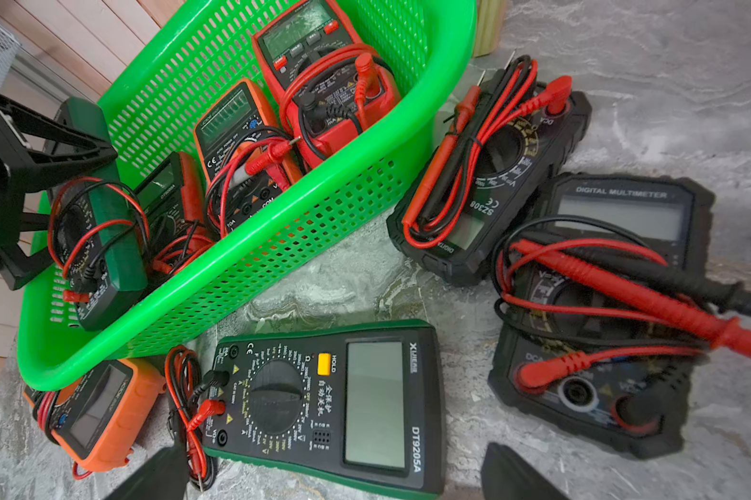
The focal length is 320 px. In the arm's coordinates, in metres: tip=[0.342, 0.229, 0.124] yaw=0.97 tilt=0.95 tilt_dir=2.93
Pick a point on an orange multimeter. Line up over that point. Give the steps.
Orange multimeter: at (95, 417)
Spot straight below the gripper: (419, 449)
Offset right in the image ≈ -0.261 m
Offset up in the image ≈ 0.014 m
Image right, in the arm's axes = (cos(yaw), sin(yaw)) = (cos(0.97), sin(0.97)) = (0.565, 0.825)
Image up, in the arm's axes = (-sin(yaw), cos(yaw)) = (-0.825, 0.565)
Move = offset right * image right + offset up * image up = -0.261 * (0.565, 0.825) + 0.014 * (-0.825, 0.565) = (-0.159, -0.207) m
Goal = tip + move = (0.342, 0.229) + (-0.159, -0.207) = (0.183, 0.022) m
Distance to move = sqrt((-0.159)^2 + (-0.207)^2) = 0.261 m
Already lined up (within 0.02 m)? 0.261 >= 0.02, so no
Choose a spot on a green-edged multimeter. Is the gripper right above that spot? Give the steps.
Green-edged multimeter: at (331, 397)
Spot straight below the gripper: (419, 449)
Offset right in the image ≈ -0.052 m
Offset up in the image ≈ 0.025 m
Image right, in the arm's axes = (cos(yaw), sin(yaw)) = (cos(0.97), sin(0.97)) = (0.565, 0.825)
Image up, in the arm's axes = (-sin(yaw), cos(yaw)) = (-0.825, 0.565)
Move = offset right * image right + offset up * image up = -0.052 * (0.565, 0.825) + 0.025 * (-0.825, 0.565) = (-0.050, -0.029) m
Goal = tip + move = (0.342, 0.229) + (-0.050, -0.029) = (0.292, 0.200) m
Distance to move = sqrt((-0.050)^2 + (-0.029)^2) = 0.058 m
Lined up (within 0.02 m)? 0.058 >= 0.02, so no
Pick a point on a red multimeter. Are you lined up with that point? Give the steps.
Red multimeter: at (308, 46)
Spot straight below the gripper: (419, 449)
Offset right in the image ≈ -0.052 m
Offset up in the image ≈ 0.269 m
Image right, in the arm's axes = (cos(yaw), sin(yaw)) = (cos(0.97), sin(0.97)) = (0.565, 0.825)
Image up, in the arm's axes = (-sin(yaw), cos(yaw)) = (-0.825, 0.565)
Move = offset right * image right + offset up * image up = -0.052 * (0.565, 0.825) + 0.269 * (-0.825, 0.565) = (-0.251, 0.109) m
Goal = tip + move = (0.342, 0.229) + (-0.251, 0.109) = (0.091, 0.338) m
Distance to move = sqrt((-0.251)^2 + 0.109^2) = 0.274 m
Lined up (within 0.02 m)? 0.274 >= 0.02, so no
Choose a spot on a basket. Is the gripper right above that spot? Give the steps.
Basket: at (197, 56)
Spot straight below the gripper: (419, 449)
Offset right in the image ≈ -0.172 m
Offset up in the image ≈ 0.318 m
Image right, in the arm's axes = (cos(yaw), sin(yaw)) = (cos(0.97), sin(0.97)) = (0.565, 0.825)
Image up, in the arm's axes = (-sin(yaw), cos(yaw)) = (-0.825, 0.565)
Move = offset right * image right + offset up * image up = -0.172 * (0.565, 0.825) + 0.318 * (-0.825, 0.565) = (-0.360, 0.038) m
Goal = tip + move = (0.342, 0.229) + (-0.360, 0.038) = (-0.018, 0.267) m
Distance to move = sqrt((-0.360)^2 + 0.038^2) = 0.362 m
Lined up (within 0.02 m)? 0.362 >= 0.02, so no
